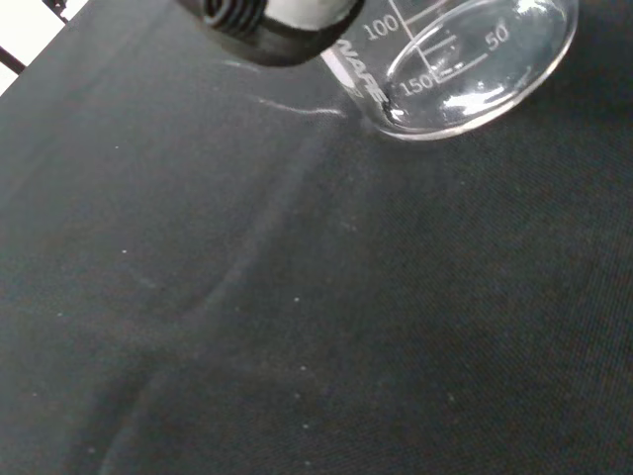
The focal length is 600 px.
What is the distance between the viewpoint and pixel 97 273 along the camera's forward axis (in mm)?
234

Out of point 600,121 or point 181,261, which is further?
point 181,261

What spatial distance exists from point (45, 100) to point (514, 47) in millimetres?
409

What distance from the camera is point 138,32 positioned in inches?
16.99

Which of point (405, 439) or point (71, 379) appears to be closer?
point (405, 439)

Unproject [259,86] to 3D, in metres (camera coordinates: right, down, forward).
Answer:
(-0.025, -0.064, 0.255)

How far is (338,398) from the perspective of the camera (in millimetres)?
131

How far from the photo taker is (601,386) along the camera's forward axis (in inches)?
3.97

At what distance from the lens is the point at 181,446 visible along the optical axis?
0.489 feet

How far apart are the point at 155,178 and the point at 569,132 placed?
17.4 cm

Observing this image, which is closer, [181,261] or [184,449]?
[184,449]

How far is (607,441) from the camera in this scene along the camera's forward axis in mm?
95

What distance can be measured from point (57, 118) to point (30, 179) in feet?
0.226

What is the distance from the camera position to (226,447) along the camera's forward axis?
0.461 ft

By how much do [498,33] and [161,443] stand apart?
0.444ft

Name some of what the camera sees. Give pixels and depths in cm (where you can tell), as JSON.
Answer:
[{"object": "black cloth", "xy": [297, 327], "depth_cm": 15.2}, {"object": "clear beaker", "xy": [465, 74]}]

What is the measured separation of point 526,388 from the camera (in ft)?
0.355

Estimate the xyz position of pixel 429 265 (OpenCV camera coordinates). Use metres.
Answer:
(0.025, 0.006, 0.139)
